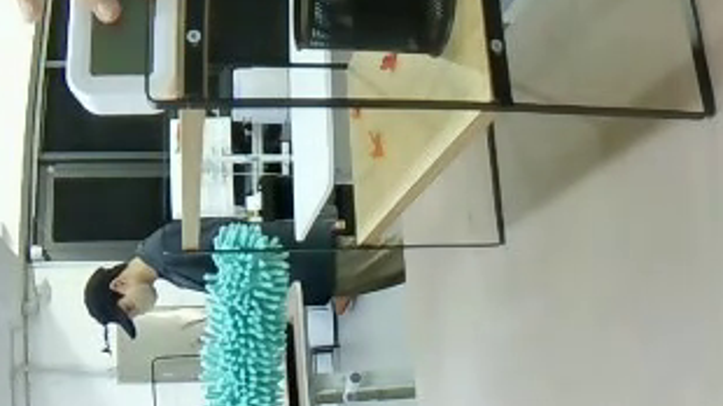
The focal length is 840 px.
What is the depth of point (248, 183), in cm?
451.2
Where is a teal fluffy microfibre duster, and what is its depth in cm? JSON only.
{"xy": [239, 348], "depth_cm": 97.8}
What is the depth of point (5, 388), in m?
4.598
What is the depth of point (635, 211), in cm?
65.1
